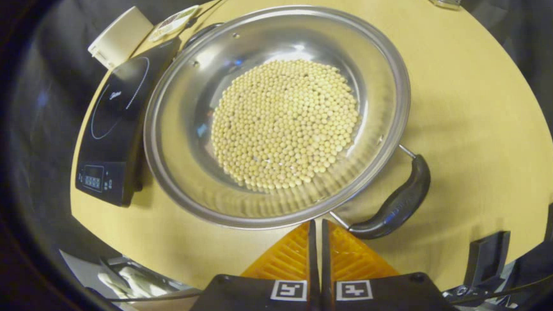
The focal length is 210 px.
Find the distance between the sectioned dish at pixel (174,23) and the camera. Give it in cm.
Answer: ~42.2 cm
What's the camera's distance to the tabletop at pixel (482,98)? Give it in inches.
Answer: ~6.4 in
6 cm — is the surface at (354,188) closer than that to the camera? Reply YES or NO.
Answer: NO
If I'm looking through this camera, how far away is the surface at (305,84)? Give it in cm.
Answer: ~23.4 cm
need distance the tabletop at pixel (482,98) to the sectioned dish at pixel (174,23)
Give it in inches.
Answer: ~29.1 in
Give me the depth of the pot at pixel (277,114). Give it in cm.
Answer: ~23.3 cm
